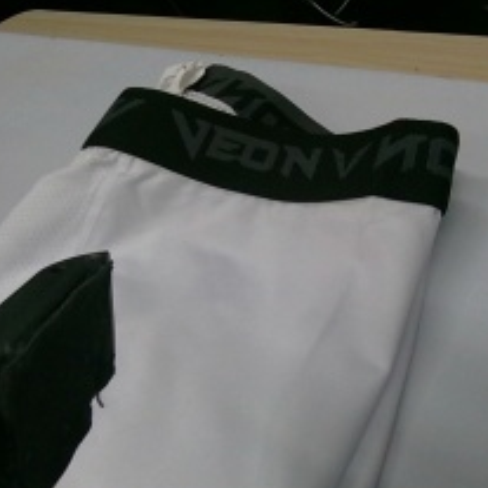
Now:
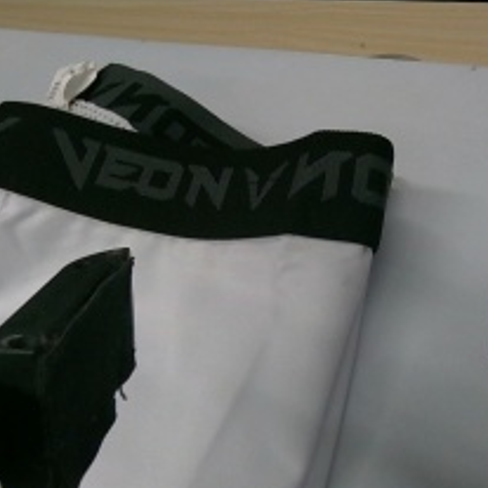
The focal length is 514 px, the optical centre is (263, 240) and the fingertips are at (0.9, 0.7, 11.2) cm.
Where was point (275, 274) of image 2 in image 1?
[361, 228]
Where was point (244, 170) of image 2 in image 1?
[331, 150]
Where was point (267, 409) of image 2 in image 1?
[347, 339]
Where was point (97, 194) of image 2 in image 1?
[207, 163]
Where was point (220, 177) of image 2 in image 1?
[311, 155]
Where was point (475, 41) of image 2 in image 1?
out of view
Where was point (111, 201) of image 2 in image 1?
[219, 170]
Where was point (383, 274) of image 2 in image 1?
[445, 241]
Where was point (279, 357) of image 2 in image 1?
[365, 290]
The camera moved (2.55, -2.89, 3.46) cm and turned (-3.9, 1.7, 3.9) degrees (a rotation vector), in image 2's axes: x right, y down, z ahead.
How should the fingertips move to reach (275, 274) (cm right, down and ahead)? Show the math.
Match in image 1: (361, 228)
Lens distortion: small
With the camera's turn undone = (361, 228) rotated by (3.9, -1.7, -3.9) degrees = (343, 187)
Disparity in y = 187 - 274 = -87 px
Pixels from centre = 187 - 240 = -53 px
Depth = (focal length * move down - pixels from centre * move ahead) / disparity = (514 * (-2.89) - (-53) * 3.46) / (-87) = (-1485.46 - (-183.38)) / (-87) = -1302.08 / (-87) = 15.0 cm
Right of the camera = (x - centre x) * depth / focal length = (275 - 263) * 15.0 / 514 = 0.4 cm
Down from the camera = (y - centre y) * depth / focal length = (274 - 240) * 15.0 / 514 = 1.0 cm
Offset = (right, down, depth) - fingertips = (0.4, 1.0, 15.0) - (0.9, 0.7, 11.2) = (-0.5, 0.3, 3.8) cm
Between the fingers? no
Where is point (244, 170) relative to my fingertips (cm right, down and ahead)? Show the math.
Match in image 1: (331, 150)
Lens distortion: small
With the camera's turn undone = (331, 150) rotated by (3.9, -1.7, -3.9) degrees = (309, 110)
Disparity in x = 309 - 244 = 65 px
Pixels from centre = 309 - 263 = 46 px
Depth = (focal length * move right - pixels from centre * move ahead) / disparity = (514 * 2.55 - 46 * 3.46) / 65 = (1310.7 - 159.16) / 65 = 1151.54 / 65 = 17.7 cm
Right of the camera = (x - centre x) * depth / focal length = (244 - 263) * 17.7 / 514 = -0.7 cm
Down from the camera = (y - centre y) * depth / focal length = (170 - 240) * 17.7 / 514 = -2.4 cm
Offset = (right, down, depth) - fingertips = (-0.7, -2.4, 17.7) - (0.9, 0.7, 11.2) = (-1.6, -3.1, 6.5) cm
Between the fingers? no
